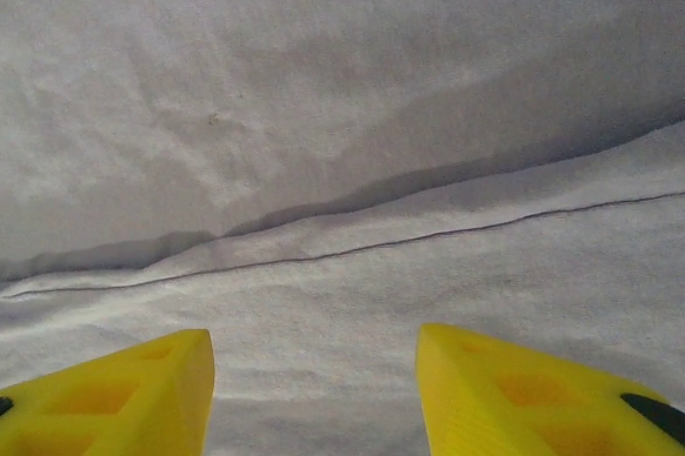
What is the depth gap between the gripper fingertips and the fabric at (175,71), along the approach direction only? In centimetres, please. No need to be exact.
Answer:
9 centimetres ahead.
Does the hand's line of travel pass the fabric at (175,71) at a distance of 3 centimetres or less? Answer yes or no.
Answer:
no
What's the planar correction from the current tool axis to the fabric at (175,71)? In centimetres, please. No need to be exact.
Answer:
Move 5 centimetres to the left and 4 centimetres up.
